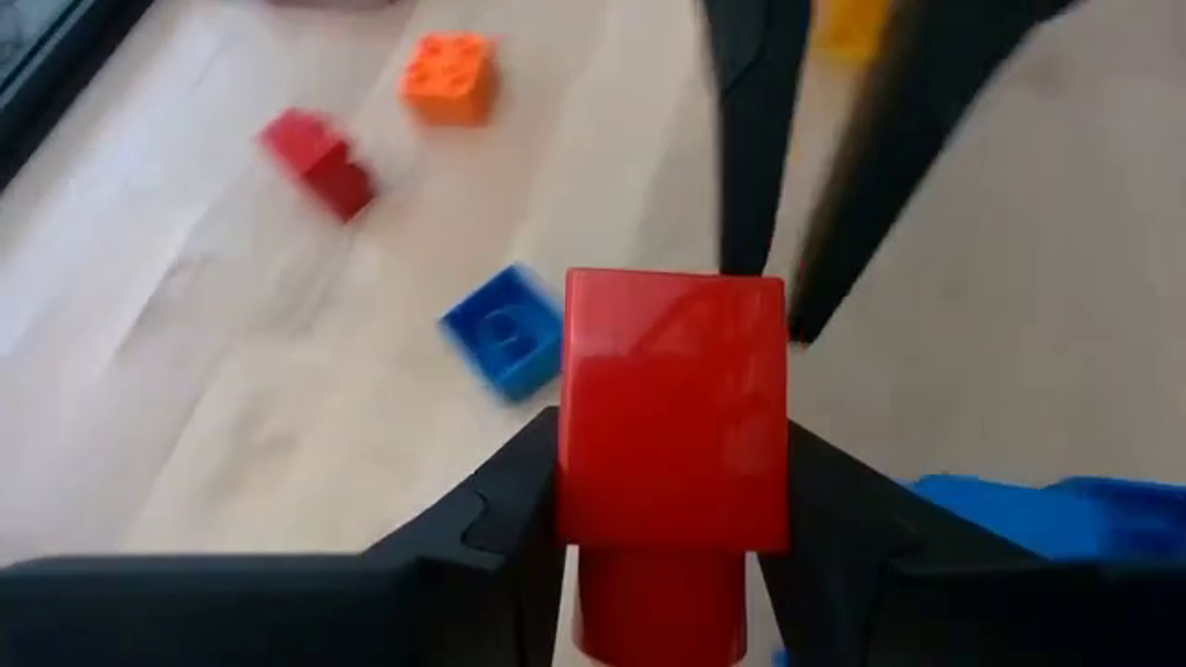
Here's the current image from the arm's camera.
> Is the 60 mm finger gap too small to fit the blue block @ (501, 332)? (Y/N)
N
> Which direction, right or left, gets the orange block @ (451, 73) over to the red block @ (675, 440)?
right
> Is the orange block @ (451, 73) located up or down from the blue block @ (501, 332), as seen in the picture?
up
> Does sliding the red block @ (675, 440) across to the orange block @ (451, 73) bring it closer to the camera or take it farther from the camera?
farther
> Is the red block @ (675, 440) positioned nearer to the camera than the blue block @ (501, 332), or farther away from it? Answer with closer or farther.
closer
> In this photo, would you say the red block @ (675, 440) is down or up from the blue block @ (501, 332)?
down
